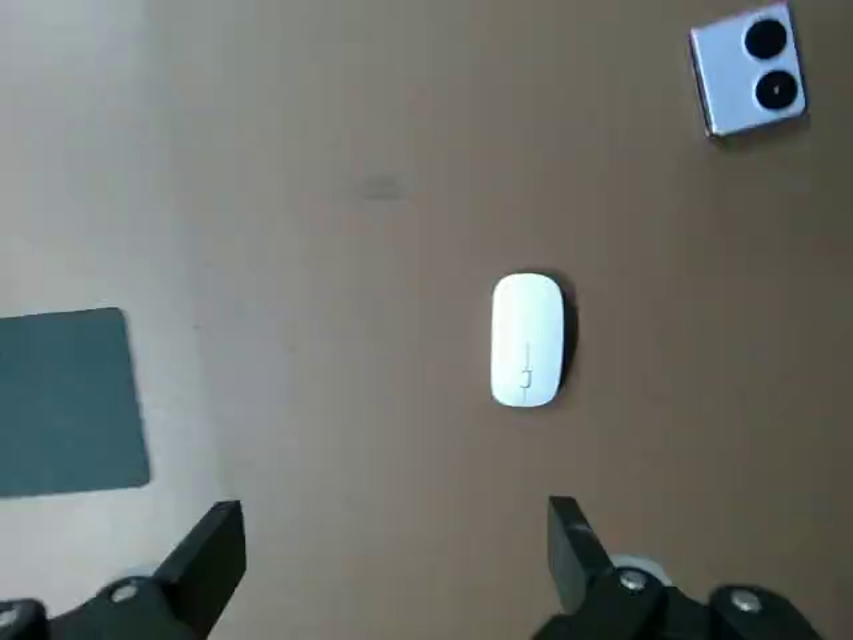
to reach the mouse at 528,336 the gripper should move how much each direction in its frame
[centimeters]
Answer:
8.9 right, 1.2 up and 26.6 forward
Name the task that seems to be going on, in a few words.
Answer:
Possibly moving a computer mouse
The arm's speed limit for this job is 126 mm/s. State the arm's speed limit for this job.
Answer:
The arm's speed limit is 126 mm/s.
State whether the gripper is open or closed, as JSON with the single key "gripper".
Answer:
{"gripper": "open"}
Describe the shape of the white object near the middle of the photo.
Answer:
It is an elongated oblong with rounded ends.
